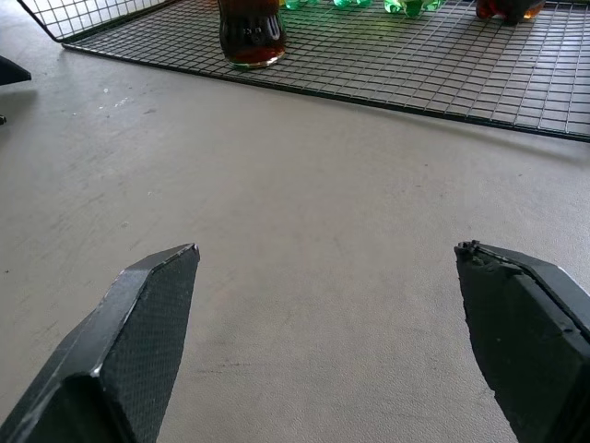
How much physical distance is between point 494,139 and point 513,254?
0.483 ft

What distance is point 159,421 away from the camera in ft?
0.24

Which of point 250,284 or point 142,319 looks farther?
point 250,284

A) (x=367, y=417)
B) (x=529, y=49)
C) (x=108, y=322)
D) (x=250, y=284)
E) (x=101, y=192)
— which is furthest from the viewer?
(x=529, y=49)

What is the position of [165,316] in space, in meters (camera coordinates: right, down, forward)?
(-0.026, 0.020, 0.078)

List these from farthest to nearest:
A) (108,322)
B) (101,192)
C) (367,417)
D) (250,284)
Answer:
(101,192) > (250,284) > (367,417) > (108,322)

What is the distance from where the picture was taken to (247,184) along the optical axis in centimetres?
19.7

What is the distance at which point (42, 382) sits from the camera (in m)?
0.06

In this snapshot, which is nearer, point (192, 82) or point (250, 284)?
point (250, 284)

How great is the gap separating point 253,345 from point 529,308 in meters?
0.09

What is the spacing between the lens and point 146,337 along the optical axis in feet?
0.23

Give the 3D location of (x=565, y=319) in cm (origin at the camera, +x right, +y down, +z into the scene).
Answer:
(4.8, 1.7, 6.3)

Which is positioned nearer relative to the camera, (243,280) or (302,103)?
(243,280)

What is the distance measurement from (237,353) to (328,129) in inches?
5.84

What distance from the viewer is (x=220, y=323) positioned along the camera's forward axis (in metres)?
0.14

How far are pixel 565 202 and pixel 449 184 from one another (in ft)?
0.16

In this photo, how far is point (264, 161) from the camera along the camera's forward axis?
209mm

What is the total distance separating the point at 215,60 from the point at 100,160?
148 mm

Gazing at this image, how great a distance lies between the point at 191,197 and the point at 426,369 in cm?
13.7

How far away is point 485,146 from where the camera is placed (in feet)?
0.65

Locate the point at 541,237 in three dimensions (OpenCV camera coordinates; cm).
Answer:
(10.5, 0.7, 15.0)

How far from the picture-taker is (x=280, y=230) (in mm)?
170

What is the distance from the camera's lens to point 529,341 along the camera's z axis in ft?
0.23
